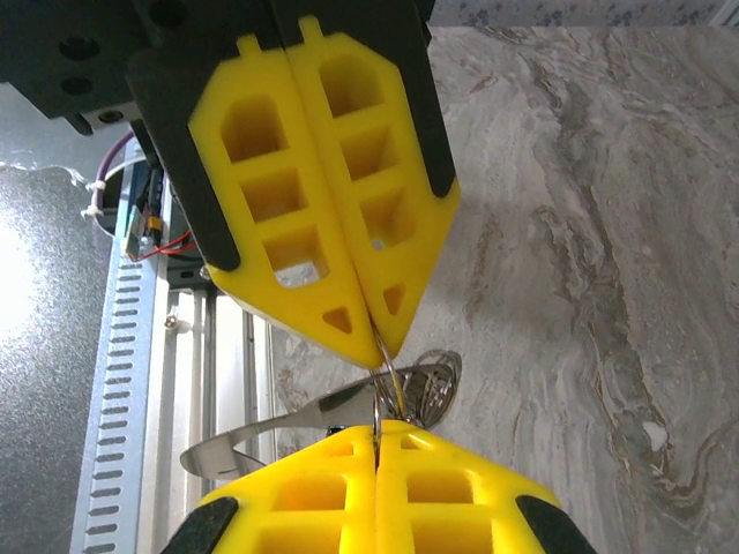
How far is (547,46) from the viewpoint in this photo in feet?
1.92

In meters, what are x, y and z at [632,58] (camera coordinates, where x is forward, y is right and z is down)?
(0.589, 0.345, -0.290)

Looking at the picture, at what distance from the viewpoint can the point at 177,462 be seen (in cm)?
31.0

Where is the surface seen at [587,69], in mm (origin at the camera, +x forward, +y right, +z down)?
(567, 274, -264)

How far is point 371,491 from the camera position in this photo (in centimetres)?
6.6

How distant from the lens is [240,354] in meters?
0.35

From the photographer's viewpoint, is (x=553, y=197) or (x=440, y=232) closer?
(x=440, y=232)

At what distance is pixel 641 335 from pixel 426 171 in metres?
0.38

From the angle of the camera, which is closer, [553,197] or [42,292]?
[42,292]

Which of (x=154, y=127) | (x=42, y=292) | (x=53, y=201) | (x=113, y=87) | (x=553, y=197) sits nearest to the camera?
(x=154, y=127)

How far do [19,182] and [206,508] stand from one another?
1.537 ft

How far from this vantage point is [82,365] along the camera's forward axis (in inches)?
13.26

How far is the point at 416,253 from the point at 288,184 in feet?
0.09

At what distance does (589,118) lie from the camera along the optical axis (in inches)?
20.60

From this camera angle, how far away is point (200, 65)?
0.07 metres

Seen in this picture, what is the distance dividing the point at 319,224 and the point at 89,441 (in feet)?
1.05

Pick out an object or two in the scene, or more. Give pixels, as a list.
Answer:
- keyring [390, 379]
- pale key blade [219, 451]

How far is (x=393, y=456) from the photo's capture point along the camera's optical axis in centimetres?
7.6
